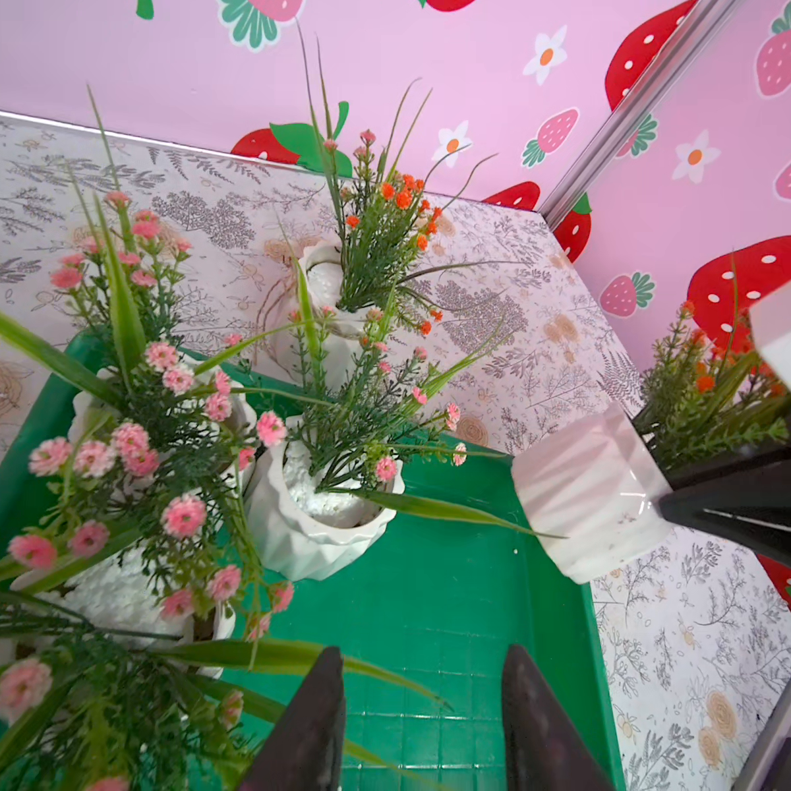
### In the gripper frame, how far must I translate up or down so I'm aligned with the potted gypsophila near (108, 706), in cm?
4.3 down

### If the hand keeps moving straight where it points, how far until the fingertips are level with the potted gypsophila near (108, 706), in cm? Leave out the unit.
1.7

### The potted gypsophila near (108, 706) on the left side of the tool? (yes/no)
yes

